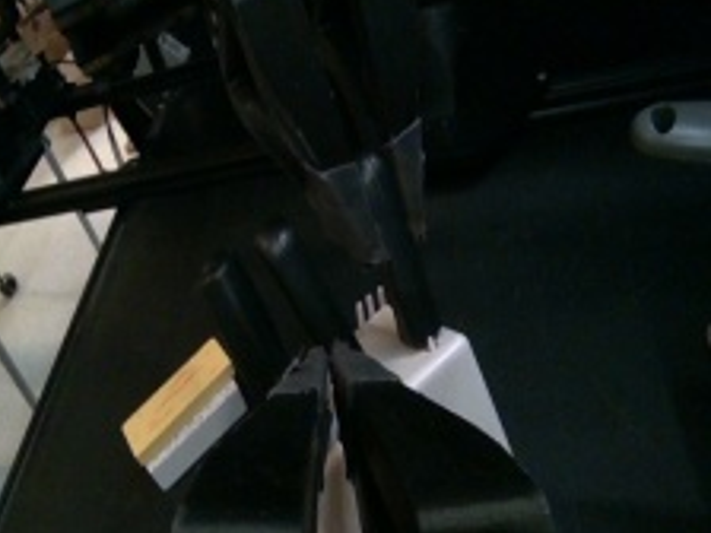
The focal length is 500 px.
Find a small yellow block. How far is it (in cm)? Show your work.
Position in the image: (179, 401)
Opposite edges: (162, 386), (191, 415)
Apparent size = √((191 - 162)² + (415 - 386)²) = 41 px
Actual size ≈ 2.5 cm
Depth = focal length · actual size / apparent size = 500 · 2.5 / 41 = 30.5 cm
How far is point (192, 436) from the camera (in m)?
0.32
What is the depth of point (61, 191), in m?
0.54
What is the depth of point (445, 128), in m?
0.40
